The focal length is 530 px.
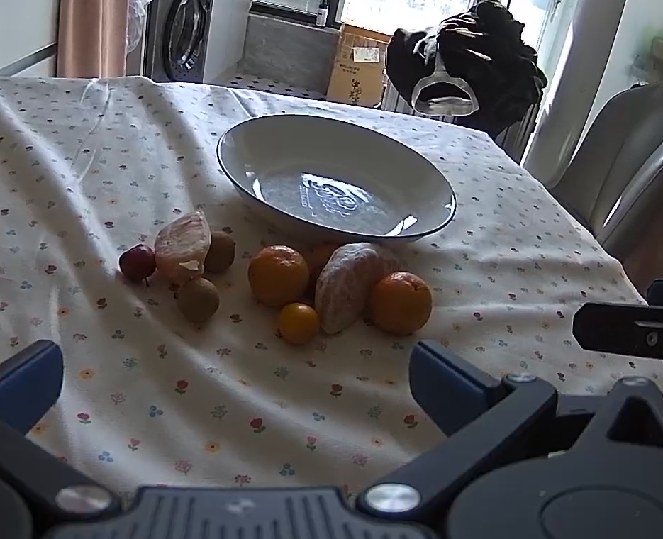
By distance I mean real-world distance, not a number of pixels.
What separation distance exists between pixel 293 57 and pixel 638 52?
198.1 cm

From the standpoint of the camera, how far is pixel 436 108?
134.2 cm

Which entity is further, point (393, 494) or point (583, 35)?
point (583, 35)

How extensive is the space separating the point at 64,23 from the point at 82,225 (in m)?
1.03

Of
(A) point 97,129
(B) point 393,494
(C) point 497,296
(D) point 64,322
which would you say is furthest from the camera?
(A) point 97,129

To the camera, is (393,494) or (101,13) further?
(101,13)

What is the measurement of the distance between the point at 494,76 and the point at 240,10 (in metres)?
1.72

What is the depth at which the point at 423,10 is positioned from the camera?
265.7 centimetres

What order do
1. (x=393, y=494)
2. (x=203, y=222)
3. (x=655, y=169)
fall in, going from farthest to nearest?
(x=655, y=169), (x=203, y=222), (x=393, y=494)

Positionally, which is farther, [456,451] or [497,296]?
[497,296]

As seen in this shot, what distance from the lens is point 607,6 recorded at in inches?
44.76

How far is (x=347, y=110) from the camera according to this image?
65.3 cm

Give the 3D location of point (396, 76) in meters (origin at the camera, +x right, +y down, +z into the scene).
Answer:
(0.185, -0.504, 1.335)

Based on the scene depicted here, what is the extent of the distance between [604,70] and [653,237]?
45.5 centimetres

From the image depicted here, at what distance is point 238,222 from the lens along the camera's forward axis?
39.2cm

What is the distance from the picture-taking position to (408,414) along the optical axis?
289mm

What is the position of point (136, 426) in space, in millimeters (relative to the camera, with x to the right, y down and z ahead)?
(-93, 80, 241)

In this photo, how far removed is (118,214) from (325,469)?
0.793ft

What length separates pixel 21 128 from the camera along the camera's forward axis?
0.42m

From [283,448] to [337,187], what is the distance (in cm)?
27.4

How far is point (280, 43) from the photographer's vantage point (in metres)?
2.72

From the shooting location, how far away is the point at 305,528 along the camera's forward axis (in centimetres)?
5.7

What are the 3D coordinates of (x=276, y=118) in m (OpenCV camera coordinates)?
(-0.050, -0.141, 0.481)
